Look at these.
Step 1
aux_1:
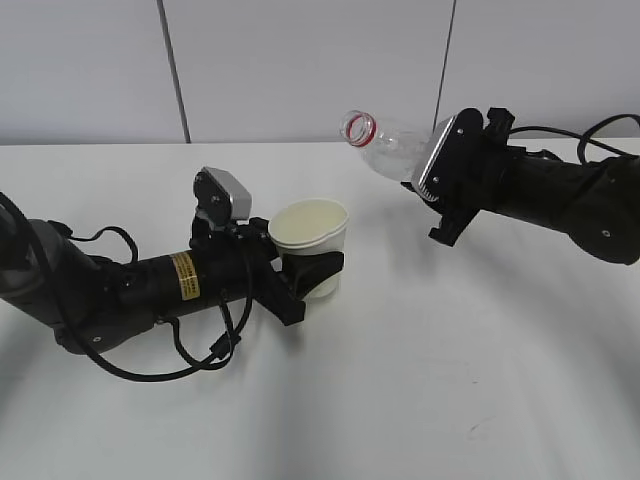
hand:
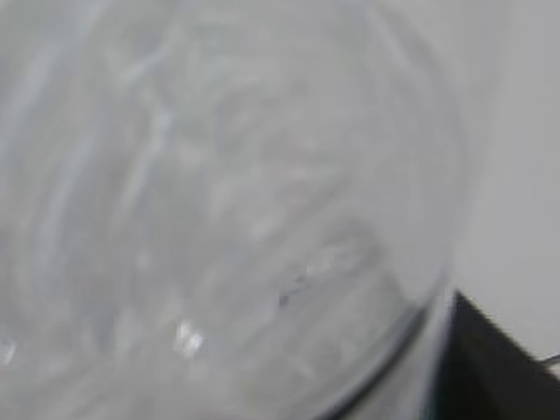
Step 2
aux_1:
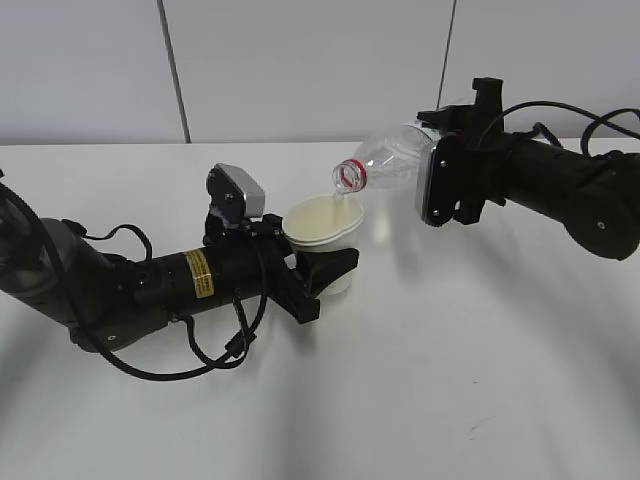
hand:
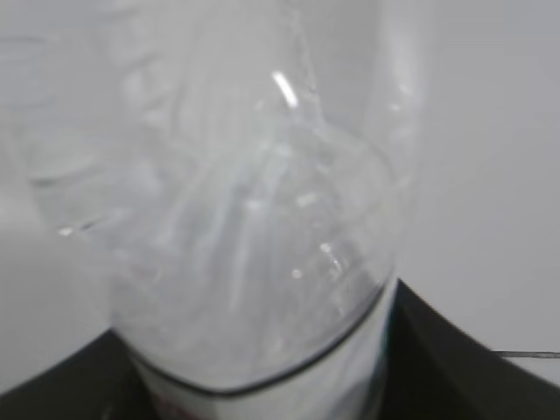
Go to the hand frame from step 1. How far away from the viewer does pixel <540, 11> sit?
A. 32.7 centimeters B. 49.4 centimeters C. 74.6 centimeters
A.
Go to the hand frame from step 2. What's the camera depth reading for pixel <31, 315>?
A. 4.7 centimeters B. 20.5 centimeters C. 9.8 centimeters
B.
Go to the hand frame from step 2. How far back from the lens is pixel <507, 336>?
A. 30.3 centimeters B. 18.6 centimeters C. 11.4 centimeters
A.
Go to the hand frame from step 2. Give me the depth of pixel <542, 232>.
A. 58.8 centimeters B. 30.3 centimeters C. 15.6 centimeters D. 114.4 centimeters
B.
